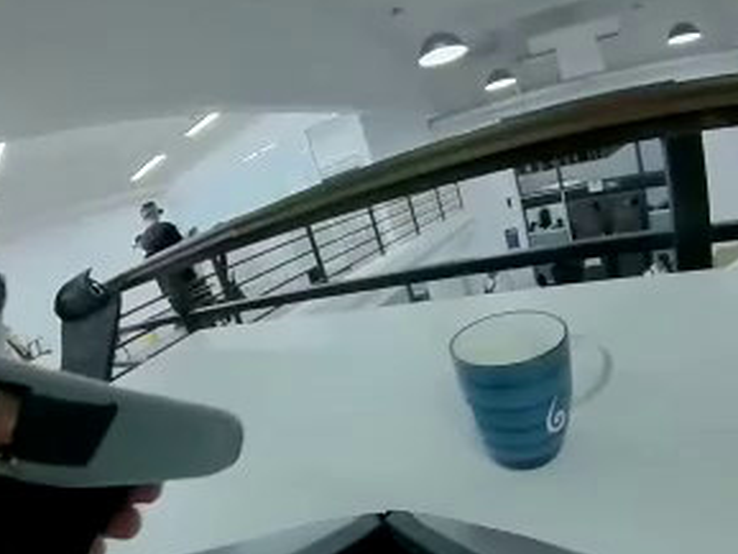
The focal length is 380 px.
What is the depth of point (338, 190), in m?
0.77
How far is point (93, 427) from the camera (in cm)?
9.8
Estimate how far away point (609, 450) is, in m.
0.24
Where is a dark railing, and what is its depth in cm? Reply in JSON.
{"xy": [675, 113], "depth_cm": 45.0}
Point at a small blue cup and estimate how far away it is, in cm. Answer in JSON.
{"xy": [504, 351], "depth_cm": 25.1}
